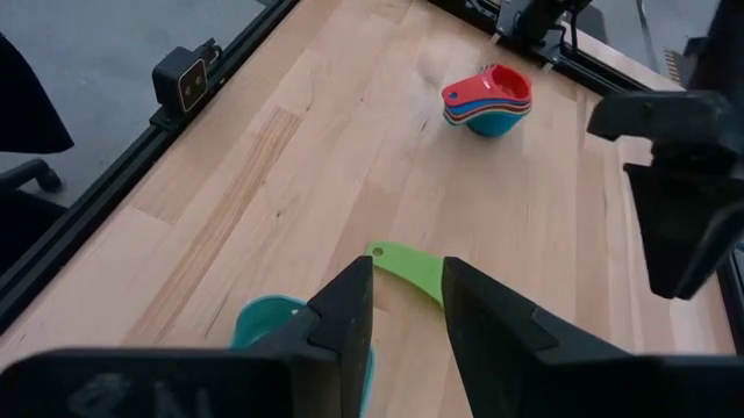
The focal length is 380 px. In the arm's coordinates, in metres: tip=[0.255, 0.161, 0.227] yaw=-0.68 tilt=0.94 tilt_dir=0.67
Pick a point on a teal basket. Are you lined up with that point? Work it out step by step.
Teal basket: pixel (270, 311)
Where the gripper would land if it went straight down: (294, 377)
Offset right in the picture: about -0.029 m
Offset up in the picture: about 0.041 m
Picture right, in the arm's axes = (cos(yaw), sin(yaw)) = (cos(-0.68), sin(-0.68)) = (0.778, -0.629)
Picture up, in the arm's axes = (-sin(yaw), cos(yaw)) = (0.629, 0.778)
Move = offset right * picture right + offset up * picture up = -0.029 * (0.778, -0.629) + 0.041 * (0.629, 0.778) = (0.003, 0.050) m
Goal = tip + move = (0.255, 0.161) + (0.003, 0.050) = (0.258, 0.211) m
Distance to move = sqrt(0.003^2 + 0.050^2) = 0.050 m
Lined up (within 0.02 m)? 0.050 >= 0.02, so no
